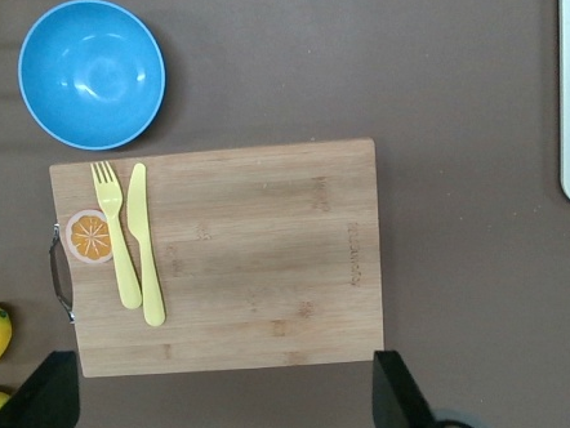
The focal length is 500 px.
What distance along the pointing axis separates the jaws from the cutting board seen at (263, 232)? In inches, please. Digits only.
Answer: 13.6
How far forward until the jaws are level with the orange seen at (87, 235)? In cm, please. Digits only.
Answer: 34.8
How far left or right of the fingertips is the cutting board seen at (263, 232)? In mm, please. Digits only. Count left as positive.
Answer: -15
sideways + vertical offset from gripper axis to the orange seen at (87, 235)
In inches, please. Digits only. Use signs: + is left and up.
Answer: 6.6, -1.3
